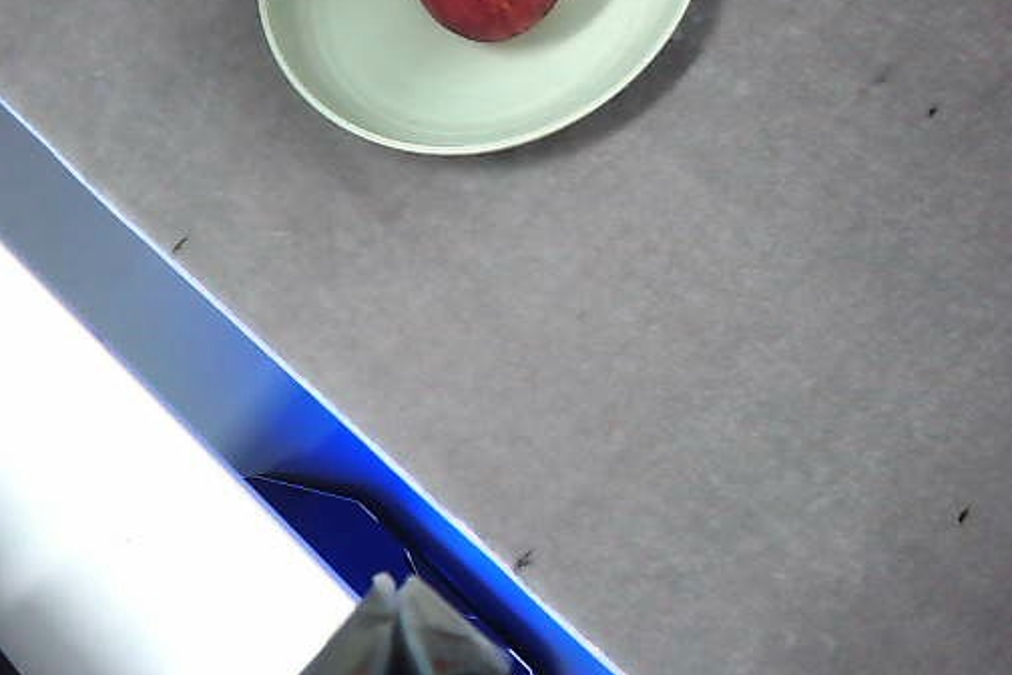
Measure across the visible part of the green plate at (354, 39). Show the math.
Actual size ≈ 17.0 cm
Edge pixels: (276, 54), (655, 54)
Size in pixels = 655 − 276 = 379 px
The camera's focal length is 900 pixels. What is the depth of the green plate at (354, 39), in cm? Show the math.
Distance from the camera = focal length × actual size ÷ size in pixels = 900 × 17.0 ÷ 379 = 40.4 cm
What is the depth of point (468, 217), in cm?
40.7
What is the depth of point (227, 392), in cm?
127.9
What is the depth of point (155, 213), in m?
0.44
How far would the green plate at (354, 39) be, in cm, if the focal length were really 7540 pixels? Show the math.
Distance from the camera = focal length × actual size ÷ size in pixels = 7540 × 17.0 ÷ 379 = 338.2 cm
